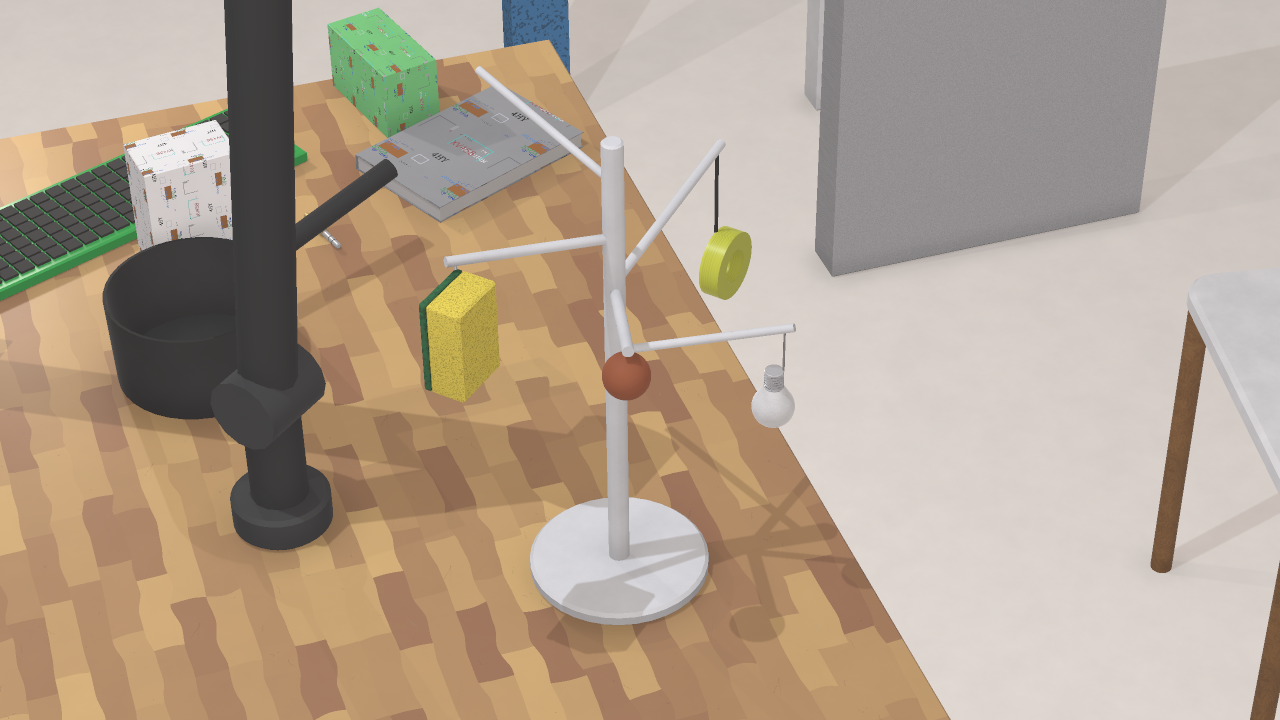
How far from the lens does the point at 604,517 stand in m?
2.44

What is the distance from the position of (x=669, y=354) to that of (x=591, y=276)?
0.15 m

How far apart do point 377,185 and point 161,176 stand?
0.22 m

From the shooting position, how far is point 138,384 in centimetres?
256.7

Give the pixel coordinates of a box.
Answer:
(383, 71)

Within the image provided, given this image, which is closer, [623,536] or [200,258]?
[623,536]

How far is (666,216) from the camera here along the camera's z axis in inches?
88.93

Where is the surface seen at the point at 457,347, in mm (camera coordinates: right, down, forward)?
(-143, -10, 2101)

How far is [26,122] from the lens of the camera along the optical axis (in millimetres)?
4411

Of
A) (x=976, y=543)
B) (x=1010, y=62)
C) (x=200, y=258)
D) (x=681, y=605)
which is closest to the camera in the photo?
(x=681, y=605)

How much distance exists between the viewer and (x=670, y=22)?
15.231ft

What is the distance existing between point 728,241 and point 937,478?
1.40 meters

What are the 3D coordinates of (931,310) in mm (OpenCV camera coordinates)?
(433, -73, 3991)

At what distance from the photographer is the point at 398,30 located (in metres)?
2.98

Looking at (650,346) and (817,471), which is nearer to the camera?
(650,346)

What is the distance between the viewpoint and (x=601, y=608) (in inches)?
92.24

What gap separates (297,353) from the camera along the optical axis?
2.33 meters

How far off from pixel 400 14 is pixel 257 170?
2.54 metres
